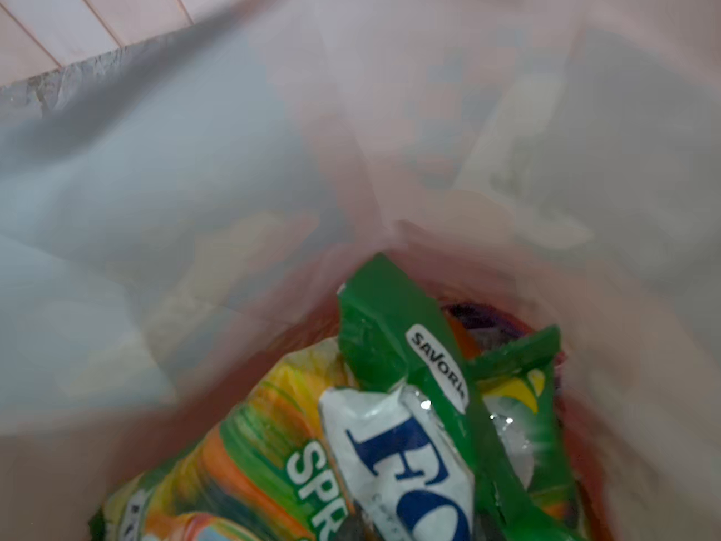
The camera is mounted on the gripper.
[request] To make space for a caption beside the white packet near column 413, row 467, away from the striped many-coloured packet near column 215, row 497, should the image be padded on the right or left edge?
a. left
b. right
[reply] b. right
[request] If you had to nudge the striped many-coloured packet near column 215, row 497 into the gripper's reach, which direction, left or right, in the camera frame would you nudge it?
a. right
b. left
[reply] a. right
